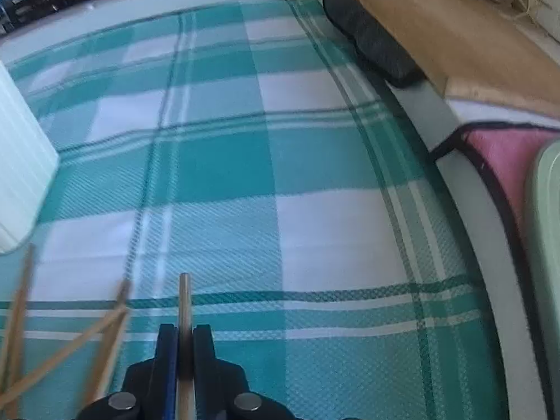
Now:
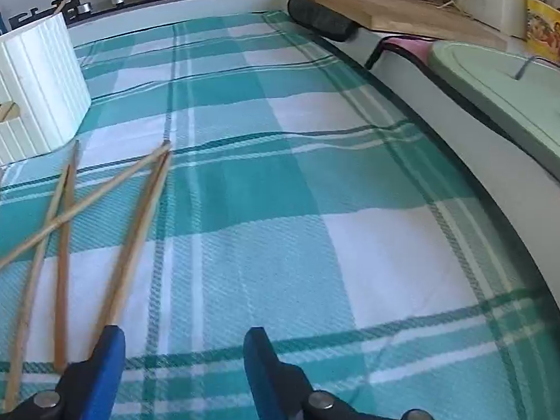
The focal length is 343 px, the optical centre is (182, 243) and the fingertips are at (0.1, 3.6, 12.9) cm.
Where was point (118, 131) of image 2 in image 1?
[77, 237]
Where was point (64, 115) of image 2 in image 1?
[13, 213]
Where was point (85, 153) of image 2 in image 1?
[39, 269]
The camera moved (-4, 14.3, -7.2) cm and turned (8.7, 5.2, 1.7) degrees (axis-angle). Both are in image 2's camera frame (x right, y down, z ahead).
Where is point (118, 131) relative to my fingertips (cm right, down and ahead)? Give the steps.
Match in image 1: (77, 237)
Lens distortion: small
With the camera's turn undone = (77, 237) rotated by (-8.7, -5.2, -1.7) degrees = (41, 294)
Disparity in y = 294 - 131 = 163 px
Pixels from centre = 294 - 243 = 51 px
Depth = (focal length × move down - pixels from centre × move ahead) / disparity = (343 × 14.3 - 51 × (-7.2)) / 163 = (4904.9 - (-367.2)) / 163 = 5272.1 / 163 = 32.3 cm
Right of the camera ≈ -6.4 cm
Down from the camera ≈ -11.1 cm
From the fingertips = (right, down, depth) - fingertips = (-6.4, -11.1, 32.3) - (0.1, 3.6, 12.9) = (-6.5, -14.7, 19.4) cm
Is that point where the fingertips would close? no
